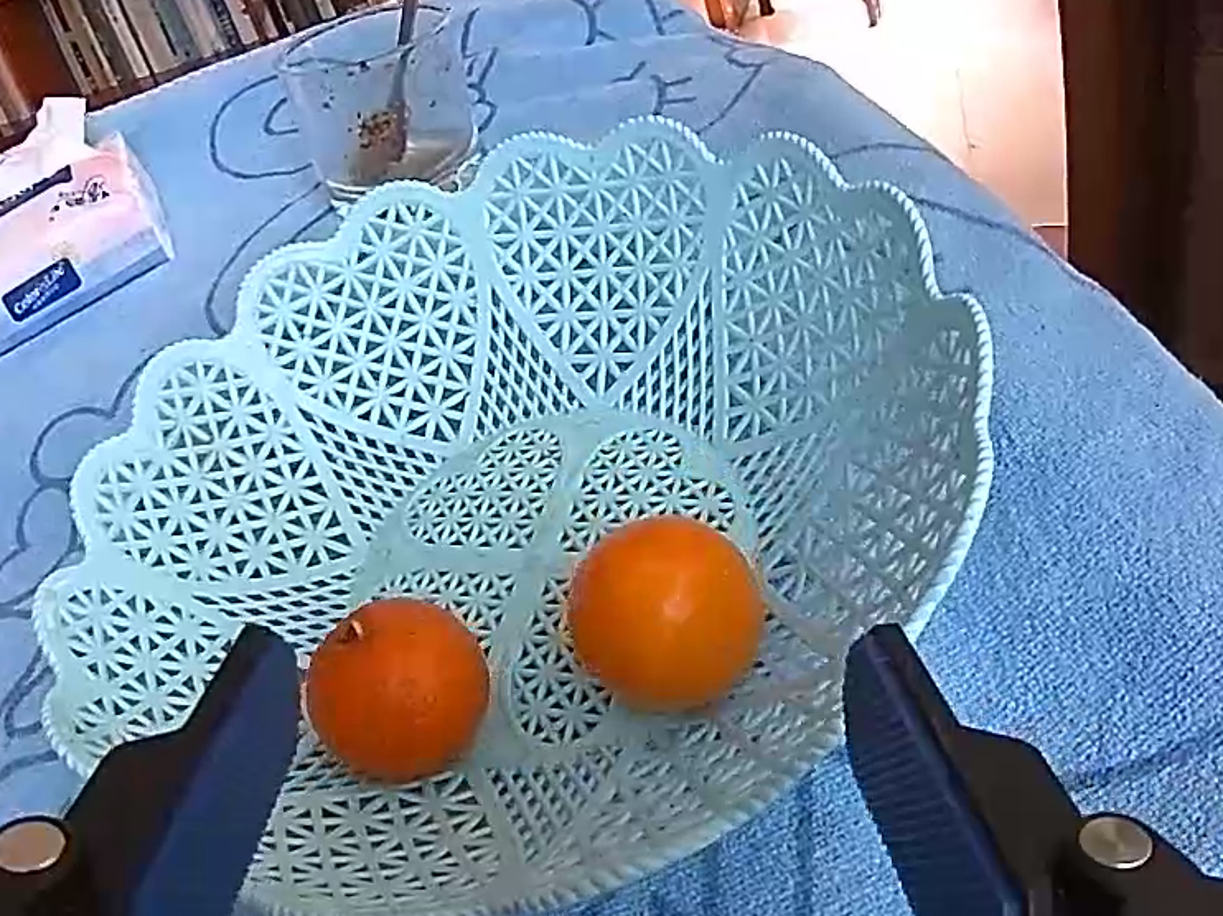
Prompt: Which one is deeper in the image, the orange seen at <660, 605> or the mint lattice basket seen at <551, 353>?
Response: The farther one is the mint lattice basket.

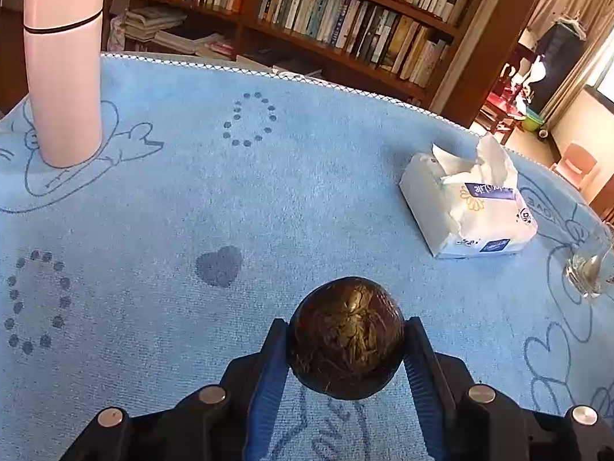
Prompt: Which one is deeper in the image, the tissue pack seen at <469, 209> or the dark brown round fruit seen at <348, 325>?
Response: The farther one is the tissue pack.

